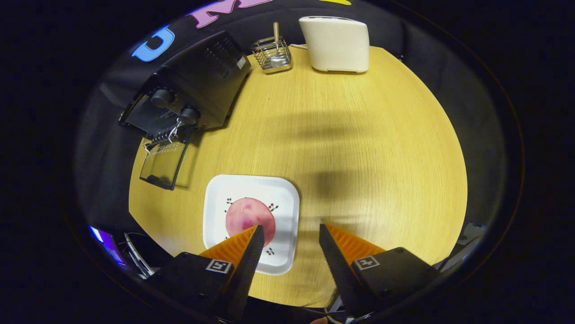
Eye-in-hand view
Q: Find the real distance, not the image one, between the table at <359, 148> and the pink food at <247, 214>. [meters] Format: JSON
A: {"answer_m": 0.195}
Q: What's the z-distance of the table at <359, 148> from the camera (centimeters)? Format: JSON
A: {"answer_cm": 18.5}
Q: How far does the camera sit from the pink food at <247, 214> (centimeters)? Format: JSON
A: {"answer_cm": 20.4}
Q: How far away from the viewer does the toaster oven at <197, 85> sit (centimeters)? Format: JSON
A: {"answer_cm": 16.3}
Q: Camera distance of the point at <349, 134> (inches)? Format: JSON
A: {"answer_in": 7.7}
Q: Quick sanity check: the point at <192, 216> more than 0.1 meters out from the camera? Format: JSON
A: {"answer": true}
